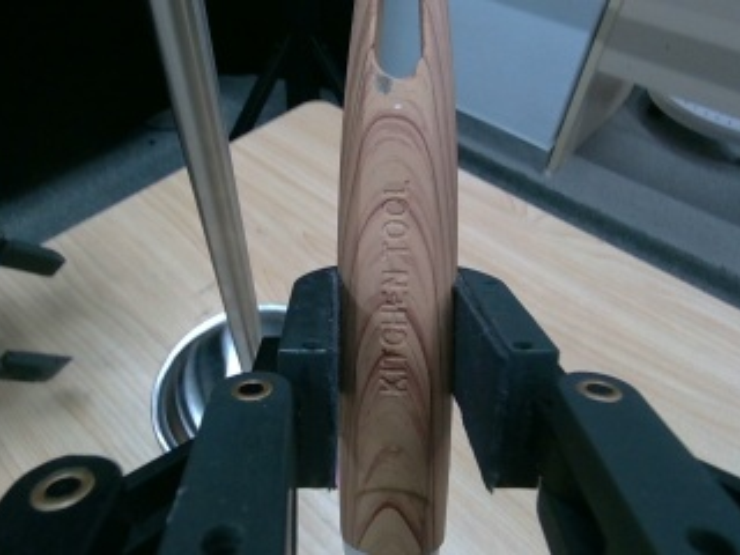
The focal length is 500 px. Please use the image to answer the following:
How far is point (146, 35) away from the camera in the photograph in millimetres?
1357

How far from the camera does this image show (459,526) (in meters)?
0.302

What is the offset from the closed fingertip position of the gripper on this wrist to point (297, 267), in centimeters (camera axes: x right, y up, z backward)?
(-6.7, 1.5, -31.9)

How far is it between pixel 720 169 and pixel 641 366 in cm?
152.0

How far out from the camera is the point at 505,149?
5.128ft

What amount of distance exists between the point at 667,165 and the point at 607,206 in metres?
0.323

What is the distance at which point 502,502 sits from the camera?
312 mm

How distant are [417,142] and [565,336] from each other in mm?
346

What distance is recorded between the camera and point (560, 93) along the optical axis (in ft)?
4.474

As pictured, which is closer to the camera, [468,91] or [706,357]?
[706,357]

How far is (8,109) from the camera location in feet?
3.853

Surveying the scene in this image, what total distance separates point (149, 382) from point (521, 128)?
4.589 feet

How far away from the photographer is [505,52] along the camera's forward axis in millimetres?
1399

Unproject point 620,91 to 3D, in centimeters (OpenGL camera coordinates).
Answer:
(81.4, 60.6, -165.7)

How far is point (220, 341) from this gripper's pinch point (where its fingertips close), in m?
0.286

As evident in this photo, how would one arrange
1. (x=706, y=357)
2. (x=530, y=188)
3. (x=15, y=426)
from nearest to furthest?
(x=15, y=426)
(x=706, y=357)
(x=530, y=188)

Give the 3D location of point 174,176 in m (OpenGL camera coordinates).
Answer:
(-0.200, 0.103, -0.505)

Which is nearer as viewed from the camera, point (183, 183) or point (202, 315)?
point (202, 315)

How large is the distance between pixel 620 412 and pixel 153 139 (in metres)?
1.772

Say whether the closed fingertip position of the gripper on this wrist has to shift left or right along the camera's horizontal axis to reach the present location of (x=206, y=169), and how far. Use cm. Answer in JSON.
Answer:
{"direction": "left", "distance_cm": 7.0}

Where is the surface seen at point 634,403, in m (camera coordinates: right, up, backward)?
(0.035, -0.016, -0.067)

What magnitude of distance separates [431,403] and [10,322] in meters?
0.407

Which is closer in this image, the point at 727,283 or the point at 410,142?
the point at 410,142

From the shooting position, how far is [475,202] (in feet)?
1.643

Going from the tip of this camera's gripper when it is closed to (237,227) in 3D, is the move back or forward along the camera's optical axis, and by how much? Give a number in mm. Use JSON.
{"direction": "forward", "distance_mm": 117}

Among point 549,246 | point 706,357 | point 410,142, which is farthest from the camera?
point 549,246

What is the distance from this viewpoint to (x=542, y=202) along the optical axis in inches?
56.53
